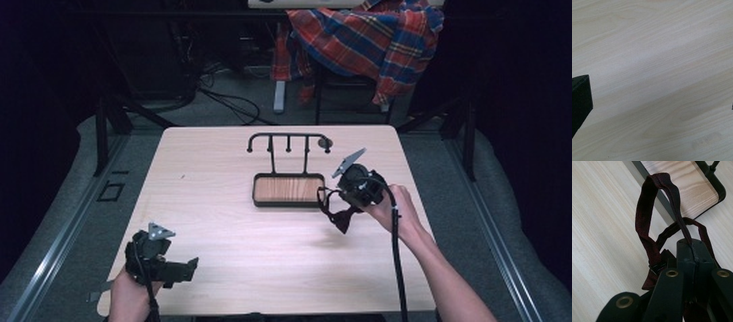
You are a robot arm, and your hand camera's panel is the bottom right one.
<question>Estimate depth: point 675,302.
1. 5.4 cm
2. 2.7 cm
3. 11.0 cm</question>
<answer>1. 5.4 cm</answer>
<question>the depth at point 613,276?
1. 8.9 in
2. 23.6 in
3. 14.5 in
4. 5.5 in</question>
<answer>1. 8.9 in</answer>
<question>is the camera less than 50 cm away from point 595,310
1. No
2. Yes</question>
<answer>2. Yes</answer>
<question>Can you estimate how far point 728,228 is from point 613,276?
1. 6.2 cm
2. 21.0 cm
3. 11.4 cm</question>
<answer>2. 21.0 cm</answer>
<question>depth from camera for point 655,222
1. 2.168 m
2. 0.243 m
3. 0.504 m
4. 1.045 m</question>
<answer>2. 0.243 m</answer>
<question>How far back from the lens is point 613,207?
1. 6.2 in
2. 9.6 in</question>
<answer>2. 9.6 in</answer>
